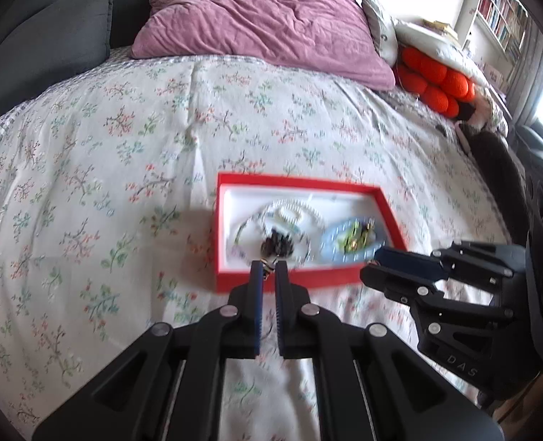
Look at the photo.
### what is distance of point x=399, y=212 to the camera
A) 17.7 centimeters
B) 29.1 centimeters
C) 47.6 centimeters
D) 10.8 centimeters
B

### If you measured from the camera, would point x=435, y=231 or point x=233, y=218 be closer?
A) point x=233, y=218
B) point x=435, y=231
A

### So how much further back is point x=437, y=101 than point x=127, y=207, then?
A) 19.1 centimeters
B) 39.7 centimeters
B

### Out of point x=119, y=347 and point x=454, y=238, which is closer in?
A) point x=119, y=347
B) point x=454, y=238
A

### How far is point x=119, y=347 from point x=437, y=101?
A) 157.7 centimeters
B) 109.2 centimeters
C) 52.4 centimeters
D) 75.6 centimeters
B

